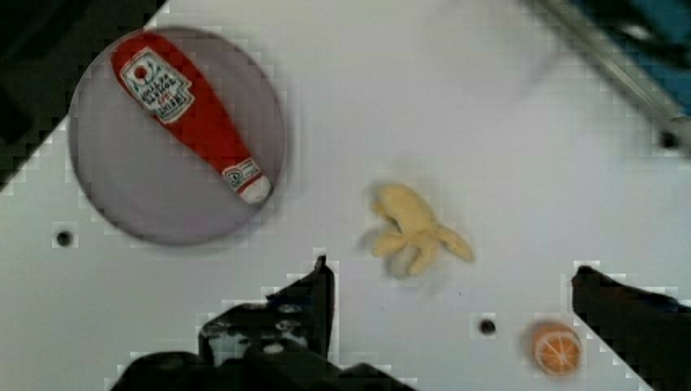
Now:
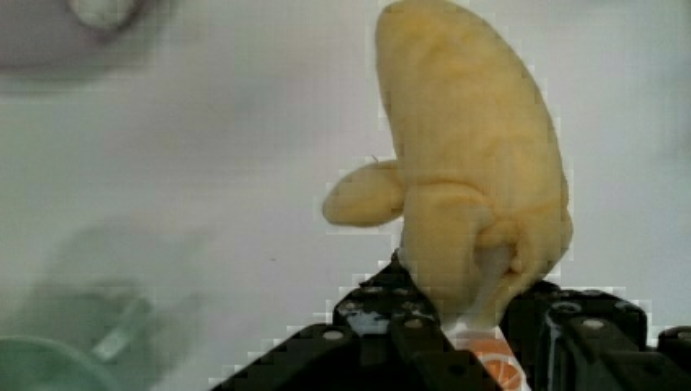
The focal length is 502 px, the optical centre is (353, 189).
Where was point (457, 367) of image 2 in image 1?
on the gripper
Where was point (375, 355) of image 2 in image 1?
on the gripper
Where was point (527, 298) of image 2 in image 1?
on the gripper
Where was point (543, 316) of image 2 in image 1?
on the gripper
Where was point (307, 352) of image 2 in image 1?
on the gripper
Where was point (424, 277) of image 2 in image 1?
moved
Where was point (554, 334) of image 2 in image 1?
on the gripper
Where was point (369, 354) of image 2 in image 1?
on the gripper
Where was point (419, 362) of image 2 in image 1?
on the gripper
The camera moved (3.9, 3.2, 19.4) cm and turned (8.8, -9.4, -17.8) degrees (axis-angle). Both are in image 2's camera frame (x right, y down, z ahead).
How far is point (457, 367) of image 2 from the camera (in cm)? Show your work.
Match in image 1: it moves with the camera, so can't triangulate
Depth by eye ~ 8.7 cm
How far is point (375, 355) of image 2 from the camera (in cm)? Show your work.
Match in image 1: it moves with the camera, so can't triangulate
Depth by eye ~ 10.8 cm
